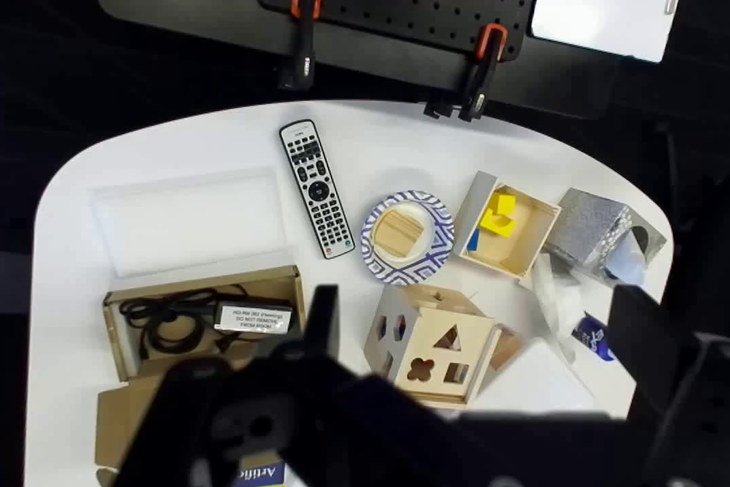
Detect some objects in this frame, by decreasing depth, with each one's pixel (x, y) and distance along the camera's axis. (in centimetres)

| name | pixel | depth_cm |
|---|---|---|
| small wooden box | [514, 255] | 84.5 |
| yellow toy block | [503, 226] | 81.2 |
| patterned paper plate | [431, 252] | 80.3 |
| yellow toy block | [501, 203] | 79.5 |
| silver tissue box | [588, 227] | 77.9 |
| wooden shape sorter box | [432, 343] | 71.3 |
| remote control | [302, 143] | 68.4 |
| cardboard box | [120, 411] | 61.7 |
| black clamp | [493, 37] | 55.9 |
| black clamp | [297, 74] | 50.3 |

